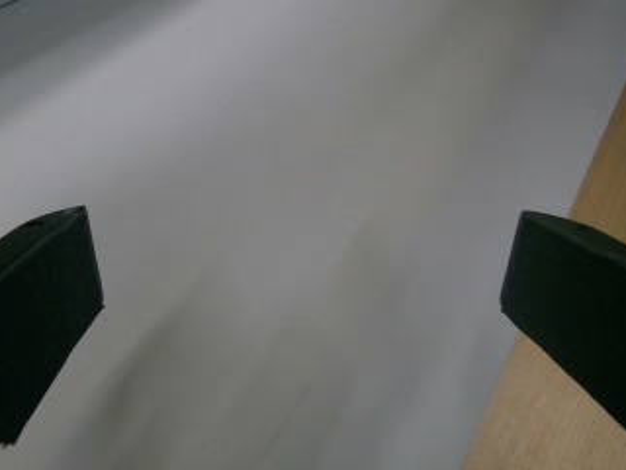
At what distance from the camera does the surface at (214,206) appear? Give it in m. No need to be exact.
I'd say 0.15 m.

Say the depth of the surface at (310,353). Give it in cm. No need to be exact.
13 cm.

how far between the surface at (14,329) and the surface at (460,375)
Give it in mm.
Estimated: 118 mm.

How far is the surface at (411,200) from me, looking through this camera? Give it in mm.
It's 165 mm away.

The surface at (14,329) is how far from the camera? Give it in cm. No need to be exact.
I'd say 6 cm.

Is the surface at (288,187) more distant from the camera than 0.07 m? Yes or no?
Yes.

